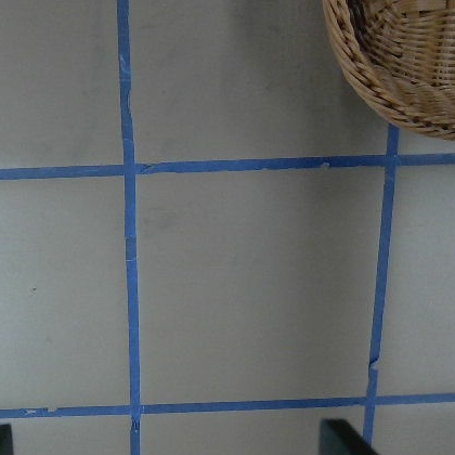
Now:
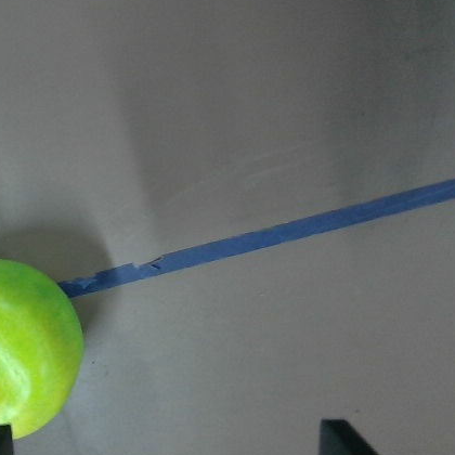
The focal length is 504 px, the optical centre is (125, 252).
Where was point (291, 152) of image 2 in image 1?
[14, 129]
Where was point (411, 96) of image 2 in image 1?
[81, 115]
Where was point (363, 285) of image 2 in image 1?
[45, 214]
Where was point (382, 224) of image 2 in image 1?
[59, 181]
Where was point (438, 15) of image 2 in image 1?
[100, 75]
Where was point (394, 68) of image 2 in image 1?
[74, 97]
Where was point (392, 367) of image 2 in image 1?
[57, 266]
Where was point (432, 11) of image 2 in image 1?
[97, 72]
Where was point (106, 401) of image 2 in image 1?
out of view
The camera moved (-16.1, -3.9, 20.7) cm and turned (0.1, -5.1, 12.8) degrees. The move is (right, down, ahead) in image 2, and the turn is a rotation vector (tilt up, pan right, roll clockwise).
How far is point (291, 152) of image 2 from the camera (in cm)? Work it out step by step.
Same point in image 1: (14, 129)
Lens distortion: small
Without the rotation = (14, 129) rotated by (-0.1, 5.1, -12.8) degrees = (36, 154)
Shift in x = 36 − 291 = -255 px
Pixels from centre = 36 − 125 = -89 px
Depth = (focal length × move right − pixels from centre × move ahead) / shift = (504 × (-16.1) − (-89) × 20.7) / (-255) = (-8114.4 − (-1842.3)) / (-255) = -6272.1 / (-255) = 24.6 cm
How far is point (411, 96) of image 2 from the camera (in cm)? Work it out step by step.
Same point in image 1: (81, 115)
Lens distortion: small
Without the rotation = (81, 115) rotated by (-0.1, 5.1, -12.8) degrees = (97, 125)
Shift in x = 97 − 411 = -314 px
Pixels from centre = 97 − 125 = -28 px
Depth = (focal length × move right − pixels from centre × move ahead) / shift = (504 × (-16.1) − (-28) × 20.7) / (-314) = (-8114.4 − (-579.6)) / (-314) = -7534.8 / (-314) = 24.0 cm
